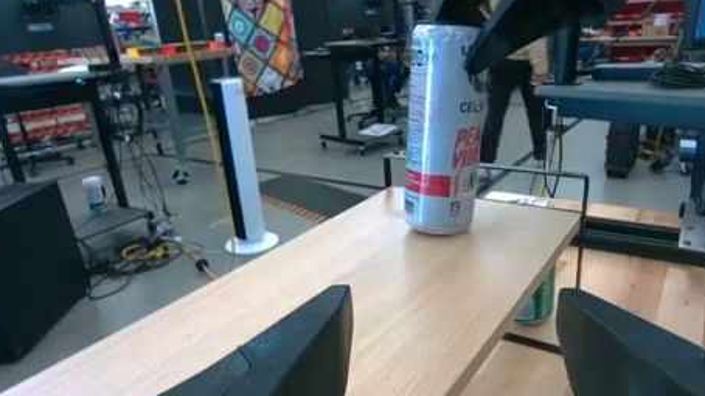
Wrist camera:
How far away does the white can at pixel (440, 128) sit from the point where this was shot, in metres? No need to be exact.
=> 0.4 metres
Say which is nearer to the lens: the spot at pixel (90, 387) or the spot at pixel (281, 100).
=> the spot at pixel (90, 387)
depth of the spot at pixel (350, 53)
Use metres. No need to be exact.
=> 4.2 metres
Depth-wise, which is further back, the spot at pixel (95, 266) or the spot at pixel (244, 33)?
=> the spot at pixel (244, 33)
